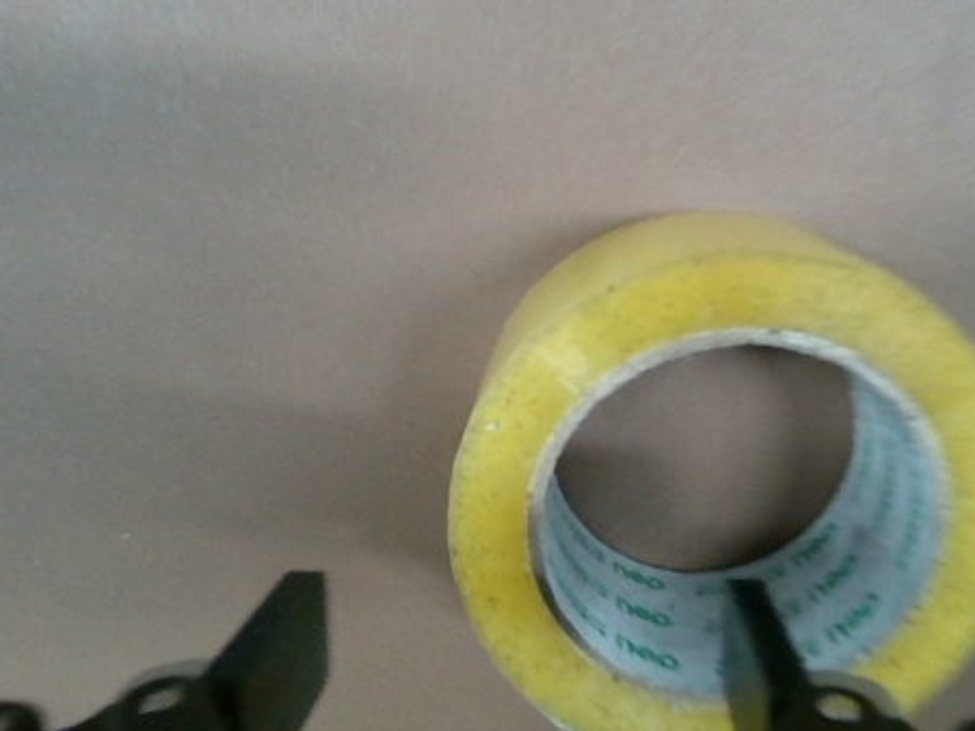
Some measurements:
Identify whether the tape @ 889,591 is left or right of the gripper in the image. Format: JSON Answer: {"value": "right"}
